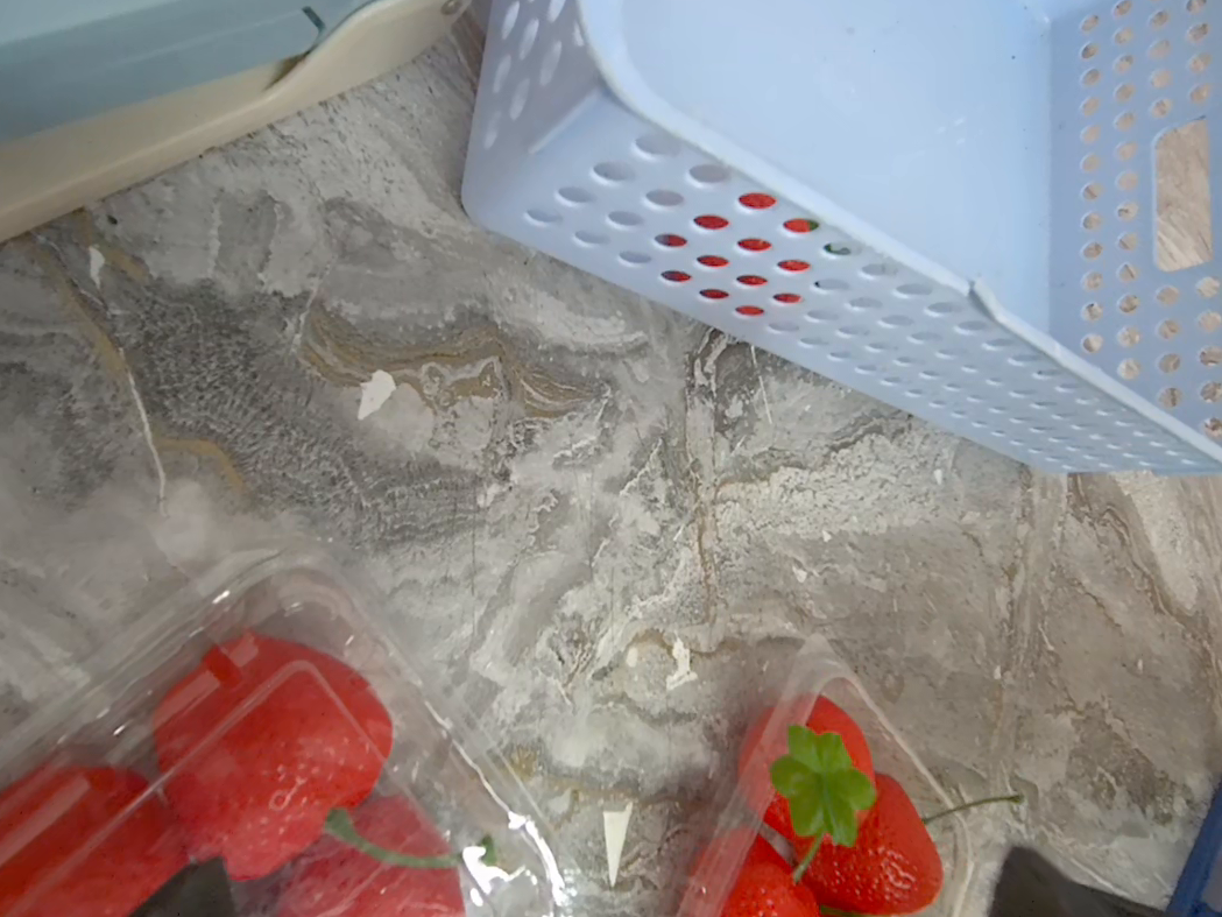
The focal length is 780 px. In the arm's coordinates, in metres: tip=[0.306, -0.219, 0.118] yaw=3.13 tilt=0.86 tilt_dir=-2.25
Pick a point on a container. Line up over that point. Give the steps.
Container: at (849, 133)
Where the gripper would land: (399, 776)
Gap right in the image ≈ 0.184 m
Gap up in the image ≈ 0.197 m
Image right, in the arm's axes = (cos(yaw), sin(yaw)) = (cos(3.13), sin(3.13)) = (-1.000, 0.012)
Image up, in the arm's axes = (-sin(yaw), cos(yaw)) = (-0.012, -1.000)
Move = gap right × image right + gap up × image up = 0.184 × (-1.000, 0.012) + 0.197 × (-0.012, -1.000) = (-0.186, -0.195) m
Target = tip + move = (0.306, -0.219) + (-0.186, -0.195) = (0.120, -0.414) m
Length of the move = √((-0.186)² + (-0.195)²) = 0.269 m
Lined up before moving (within 0.02 m)? 0.269 ≥ 0.02, so no
